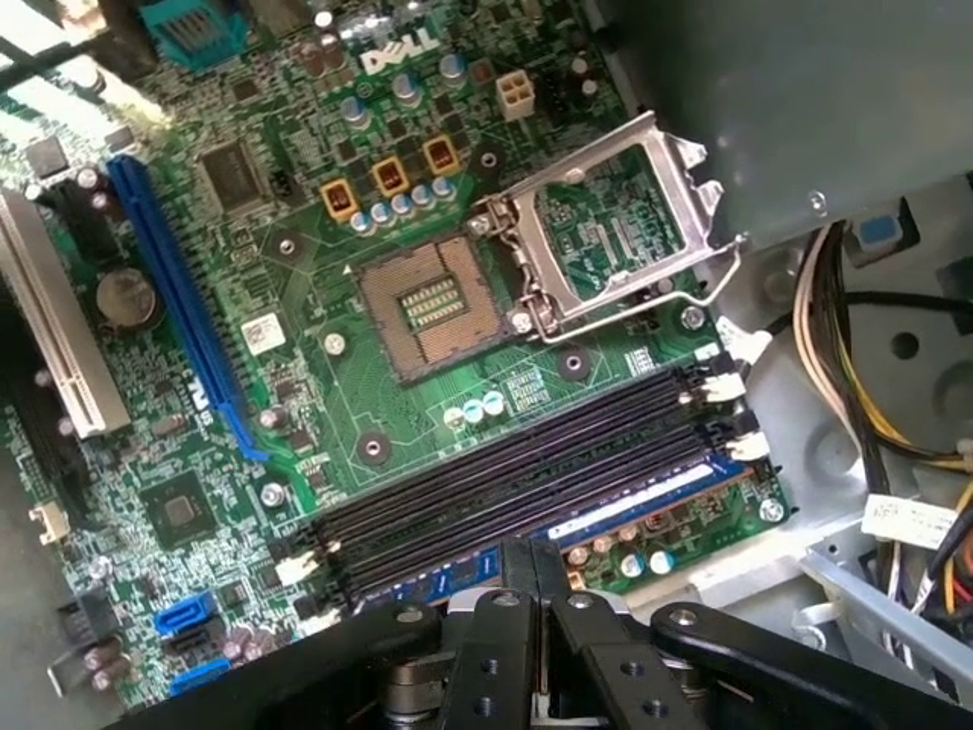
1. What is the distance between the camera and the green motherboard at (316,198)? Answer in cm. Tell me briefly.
Depth: 20.5 cm.
